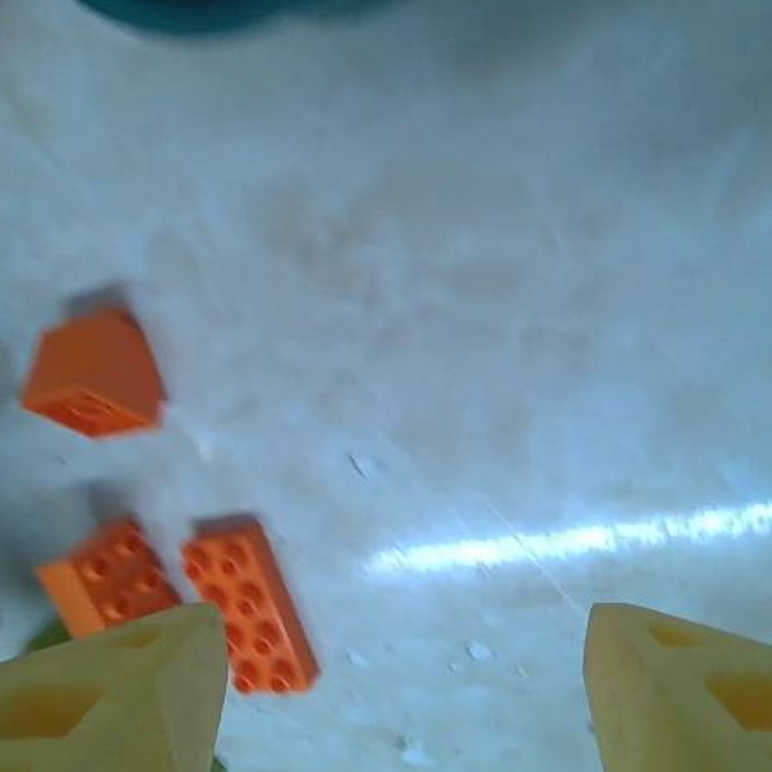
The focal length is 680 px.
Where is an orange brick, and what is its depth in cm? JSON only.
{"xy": [230, 563], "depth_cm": 23.4}
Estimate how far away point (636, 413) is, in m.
0.18
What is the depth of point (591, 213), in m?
0.17
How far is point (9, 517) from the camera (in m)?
0.29
